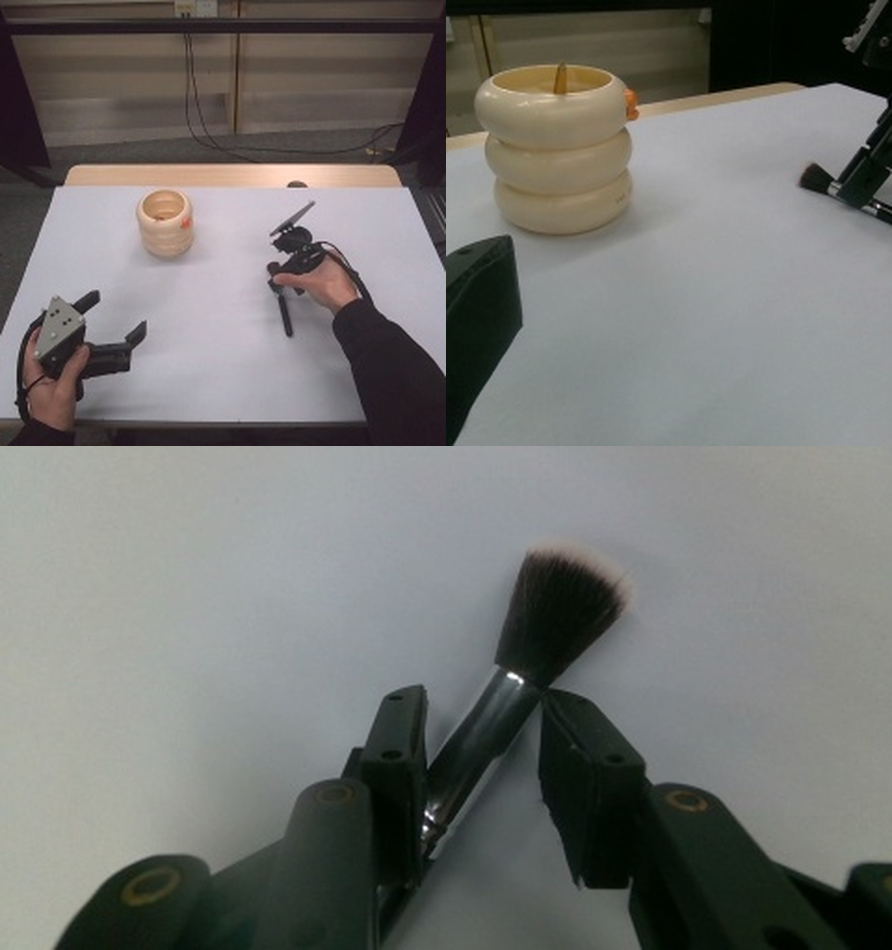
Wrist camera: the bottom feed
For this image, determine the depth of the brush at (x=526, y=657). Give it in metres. 0.086 metres or so.
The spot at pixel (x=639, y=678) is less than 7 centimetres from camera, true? no
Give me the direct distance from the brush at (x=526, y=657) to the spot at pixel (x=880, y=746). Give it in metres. About 0.083 metres.
